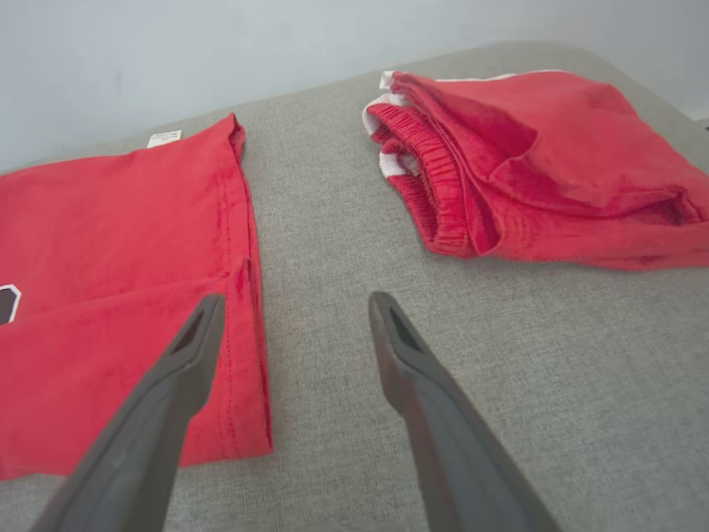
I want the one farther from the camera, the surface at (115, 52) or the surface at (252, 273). the surface at (115, 52)
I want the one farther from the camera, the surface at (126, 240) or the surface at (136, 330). the surface at (126, 240)
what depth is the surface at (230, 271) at ~19.2 centimetres
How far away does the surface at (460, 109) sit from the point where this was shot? ~19.0 centimetres
